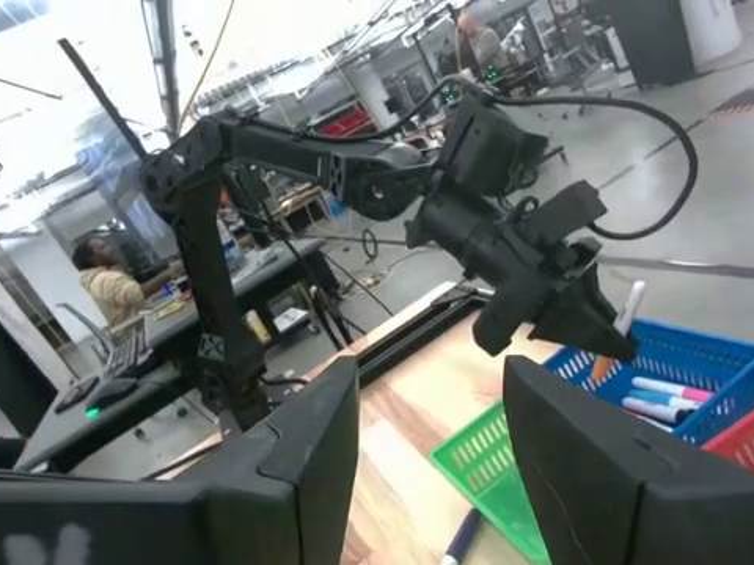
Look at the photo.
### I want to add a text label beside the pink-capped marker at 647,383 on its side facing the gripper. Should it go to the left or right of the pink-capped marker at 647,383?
left

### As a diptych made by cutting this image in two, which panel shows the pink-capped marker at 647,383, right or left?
right

